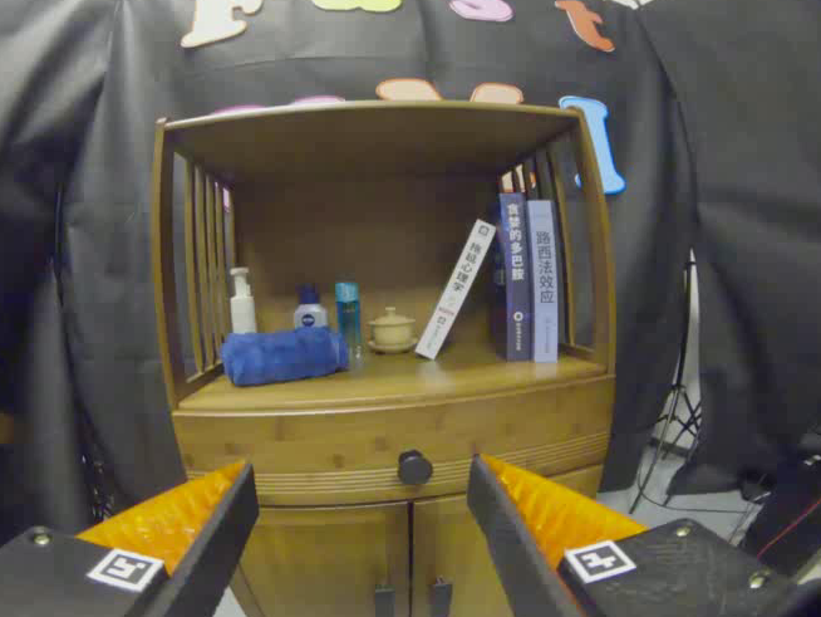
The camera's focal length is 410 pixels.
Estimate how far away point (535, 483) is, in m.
0.116
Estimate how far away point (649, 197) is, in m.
0.849
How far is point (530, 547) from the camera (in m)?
0.079
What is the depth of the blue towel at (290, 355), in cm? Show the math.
Real span ~ 17.4 cm
Edges: (223, 361), (347, 351)
Span in the image = sqrt((347 - 223)**2 + (361 - 351)**2) = 124 px
Depth = focal length * real span / span in the image = 410 * 17.4 / 124 = 57.5 cm
